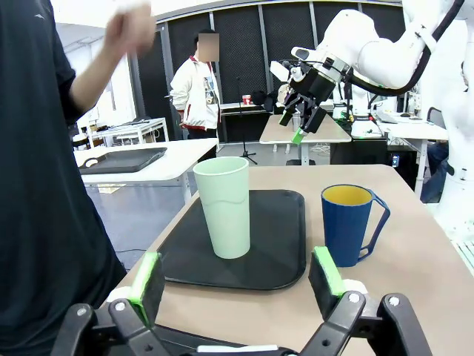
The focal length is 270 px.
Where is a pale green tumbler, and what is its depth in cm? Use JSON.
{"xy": [223, 176], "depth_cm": 38.0}
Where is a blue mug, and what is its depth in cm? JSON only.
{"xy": [354, 211], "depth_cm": 34.3}
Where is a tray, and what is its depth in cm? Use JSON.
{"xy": [274, 263], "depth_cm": 42.5}
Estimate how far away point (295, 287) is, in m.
0.371
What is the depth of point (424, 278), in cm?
32.8
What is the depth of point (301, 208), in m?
0.577
